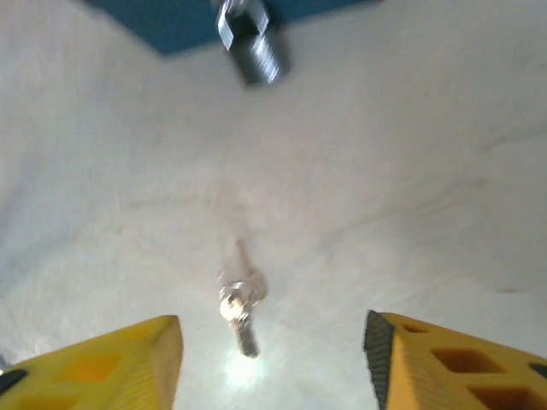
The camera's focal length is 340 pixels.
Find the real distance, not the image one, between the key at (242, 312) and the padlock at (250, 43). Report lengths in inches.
6.3 in
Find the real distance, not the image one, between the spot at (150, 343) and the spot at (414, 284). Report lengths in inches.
5.8 in
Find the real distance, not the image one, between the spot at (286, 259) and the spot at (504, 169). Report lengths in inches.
4.9 in
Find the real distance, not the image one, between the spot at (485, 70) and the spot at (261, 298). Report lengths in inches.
6.9 in
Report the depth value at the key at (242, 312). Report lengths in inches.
8.3 in
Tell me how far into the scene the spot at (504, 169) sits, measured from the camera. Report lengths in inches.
6.6 in
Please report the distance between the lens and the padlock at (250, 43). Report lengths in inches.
7.5 in
